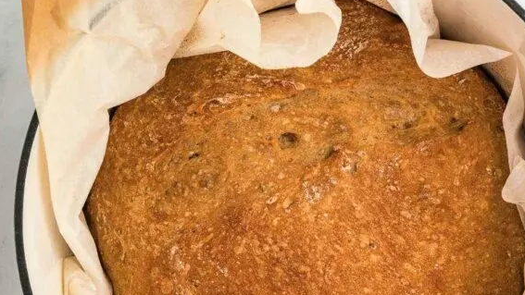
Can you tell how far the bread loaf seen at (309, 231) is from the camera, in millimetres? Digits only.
555
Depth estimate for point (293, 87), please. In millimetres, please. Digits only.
557
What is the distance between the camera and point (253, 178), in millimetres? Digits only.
560
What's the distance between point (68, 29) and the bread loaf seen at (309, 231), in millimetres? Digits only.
141
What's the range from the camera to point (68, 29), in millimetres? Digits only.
516
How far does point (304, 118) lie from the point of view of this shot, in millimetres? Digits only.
558
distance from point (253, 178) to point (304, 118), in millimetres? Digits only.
36
